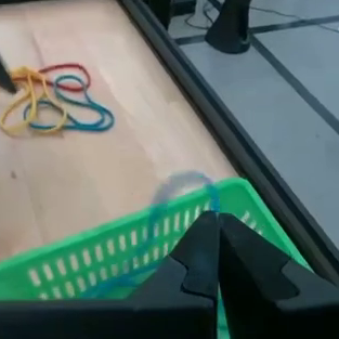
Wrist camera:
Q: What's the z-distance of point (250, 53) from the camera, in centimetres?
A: 198.4
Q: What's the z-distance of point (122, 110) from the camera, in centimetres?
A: 33.2
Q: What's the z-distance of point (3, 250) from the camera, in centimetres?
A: 23.8
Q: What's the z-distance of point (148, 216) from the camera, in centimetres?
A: 20.1
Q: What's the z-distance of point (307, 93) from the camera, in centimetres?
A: 179.9
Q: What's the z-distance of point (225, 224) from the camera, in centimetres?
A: 9.4
